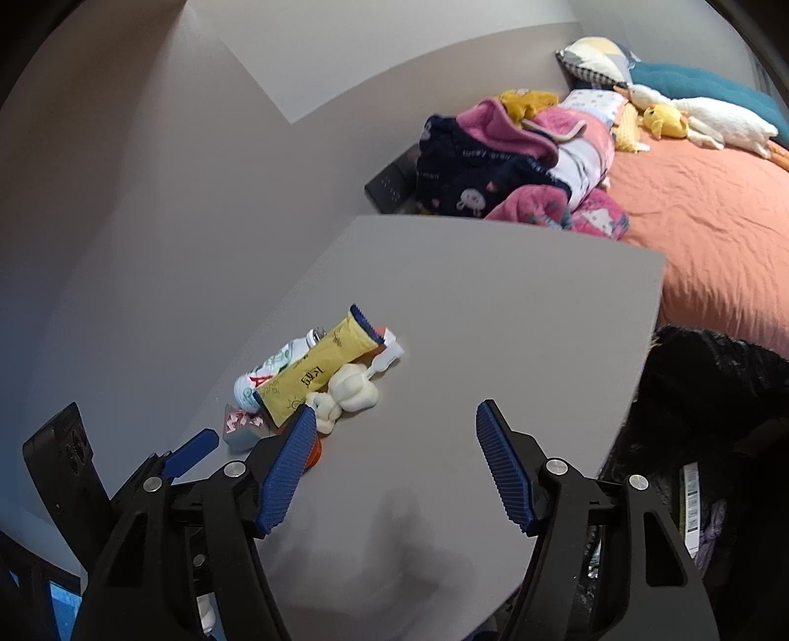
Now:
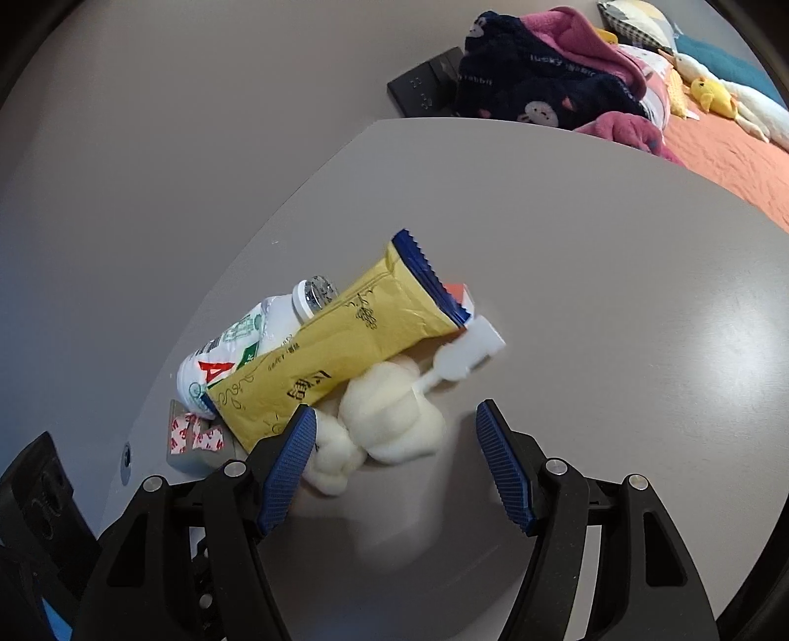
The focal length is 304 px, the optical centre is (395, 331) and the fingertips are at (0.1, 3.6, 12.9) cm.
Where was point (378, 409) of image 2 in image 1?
[342, 380]
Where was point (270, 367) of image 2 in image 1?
[293, 368]
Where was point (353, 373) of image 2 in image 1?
[333, 369]
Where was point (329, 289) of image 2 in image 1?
[324, 332]
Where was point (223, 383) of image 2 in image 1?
[267, 384]
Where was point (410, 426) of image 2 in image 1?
[359, 390]
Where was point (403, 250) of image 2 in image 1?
[353, 313]
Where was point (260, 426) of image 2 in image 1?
[285, 403]
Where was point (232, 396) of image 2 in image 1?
[272, 386]
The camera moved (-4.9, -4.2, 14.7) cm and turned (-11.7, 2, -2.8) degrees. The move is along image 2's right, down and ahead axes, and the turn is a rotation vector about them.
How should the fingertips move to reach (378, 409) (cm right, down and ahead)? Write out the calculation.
Match in image 1: (342, 380)
Lens distortion: small
Without the rotation = (342, 380) rotated by (11.7, -2, 2.8) degrees = (331, 315)
Disparity in y = 315 - 409 = -94 px
Pixels from centre = 315 - 331 = -16 px
Depth = (focal length * move down - pixels from centre * move ahead) / disparity = (304 * (-4.2) - (-16) * 14.7) / (-94) = (-1276.8 - (-235.2)) / (-94) = -1041.6 / (-94) = 11.1 cm
Right of the camera = (x - centre x) * depth / focal length = (378 - 395) * 11.1 / 304 = -0.6 cm
Down from the camera = (y - centre y) * depth / focal length = (409 - 331) * 11.1 / 304 = 2.8 cm
Offset = (right, down, depth) - fingertips = (-0.6, 2.8, 11.1) - (0.1, 3.6, 12.9) = (-0.7, -0.8, -1.8) cm
Between the fingers? maybe
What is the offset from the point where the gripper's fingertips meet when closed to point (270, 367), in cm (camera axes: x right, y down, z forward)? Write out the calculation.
Match in image 1: (293, 368)
Lens distortion: small
Without the rotation = (293, 368) rotated by (11.7, -2, 2.8) degrees = (281, 300)
Disparity in y = 300 - 367 = -67 px
Pixels from centre = 300 - 331 = -31 px
Depth = (focal length * move down - pixels from centre * move ahead) / disparity = (304 * (-4.2) - (-31) * 14.7) / (-67) = (-1276.8 - (-455.7)) / (-67) = -821.1 / (-67) = 12.3 cm
Right of the camera ~ -5.4 cm
Down from the camera ~ 1.6 cm
Offset = (right, down, depth) - fingertips = (-5.4, 1.6, 12.3) - (0.1, 3.6, 12.9) = (-5.5, -2.0, -0.6) cm
Between the fingers? no
